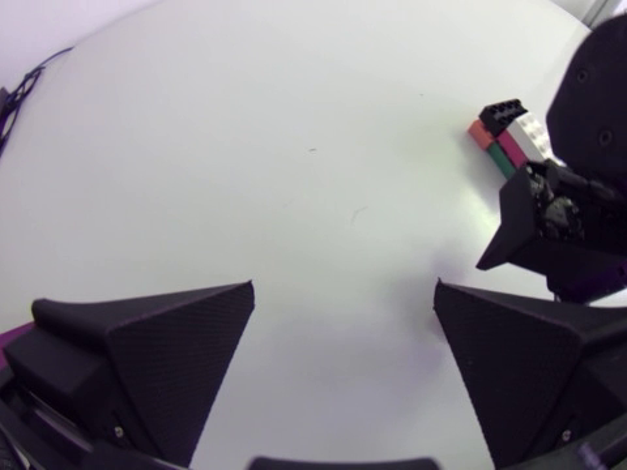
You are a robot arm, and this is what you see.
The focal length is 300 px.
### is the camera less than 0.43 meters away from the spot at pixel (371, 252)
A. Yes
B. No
A

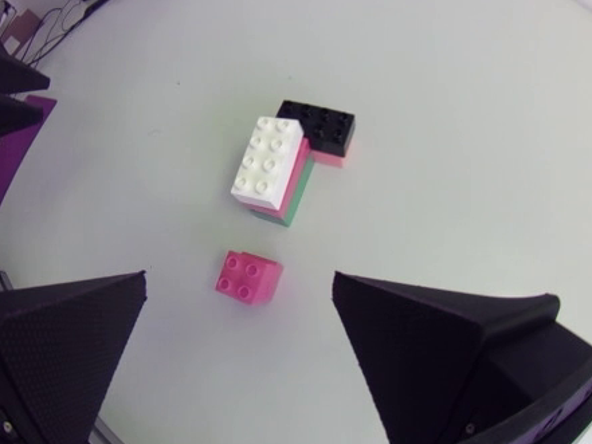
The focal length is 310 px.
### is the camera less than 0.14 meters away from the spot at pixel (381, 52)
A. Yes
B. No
B

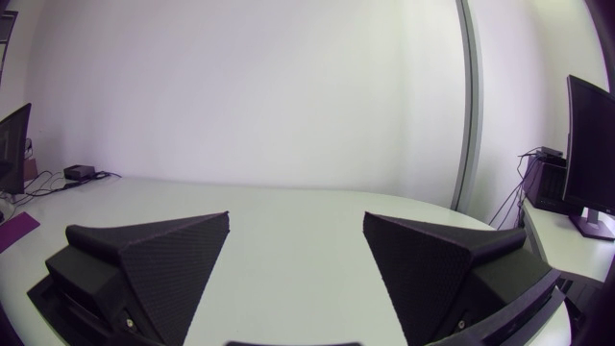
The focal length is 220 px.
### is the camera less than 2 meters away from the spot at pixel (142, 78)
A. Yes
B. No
A

